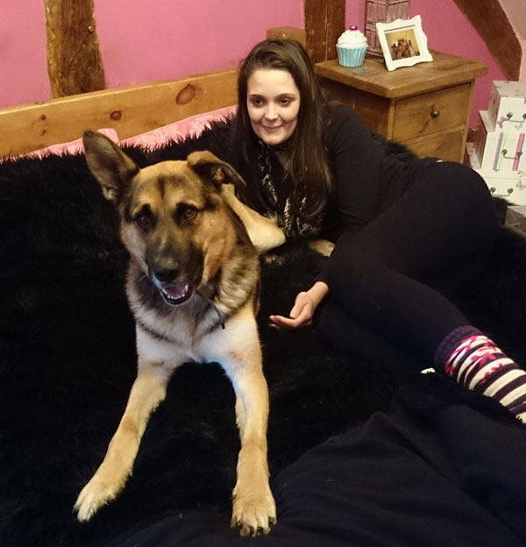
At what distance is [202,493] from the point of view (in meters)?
1.16

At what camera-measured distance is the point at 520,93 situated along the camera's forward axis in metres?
2.88

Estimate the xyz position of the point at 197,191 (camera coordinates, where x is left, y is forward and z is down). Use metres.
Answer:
(0.18, 1.48, -0.22)

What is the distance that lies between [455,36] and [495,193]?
103 cm

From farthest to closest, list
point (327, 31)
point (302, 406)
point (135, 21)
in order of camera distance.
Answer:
1. point (327, 31)
2. point (135, 21)
3. point (302, 406)

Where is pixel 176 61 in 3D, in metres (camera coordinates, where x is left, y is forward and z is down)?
(0.41, 2.56, -1.00)

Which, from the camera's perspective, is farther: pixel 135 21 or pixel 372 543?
pixel 135 21

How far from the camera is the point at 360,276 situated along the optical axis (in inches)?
57.7

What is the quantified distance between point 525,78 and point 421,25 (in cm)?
105

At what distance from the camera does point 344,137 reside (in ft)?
6.07

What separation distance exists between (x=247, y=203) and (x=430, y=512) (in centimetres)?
127

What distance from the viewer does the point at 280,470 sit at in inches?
48.2

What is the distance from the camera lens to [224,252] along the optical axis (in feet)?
5.16

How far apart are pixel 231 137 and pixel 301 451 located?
47.1 inches

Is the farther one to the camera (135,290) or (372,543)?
(135,290)

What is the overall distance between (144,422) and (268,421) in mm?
316

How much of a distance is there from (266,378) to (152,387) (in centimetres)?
32

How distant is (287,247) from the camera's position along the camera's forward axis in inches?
82.3

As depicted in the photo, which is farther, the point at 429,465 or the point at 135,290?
the point at 135,290

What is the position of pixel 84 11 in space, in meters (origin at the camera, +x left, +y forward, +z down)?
(0.73, 2.23, -1.08)

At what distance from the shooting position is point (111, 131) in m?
2.35

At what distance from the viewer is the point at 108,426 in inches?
55.1

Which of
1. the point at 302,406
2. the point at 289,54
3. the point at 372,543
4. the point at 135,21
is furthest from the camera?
the point at 135,21
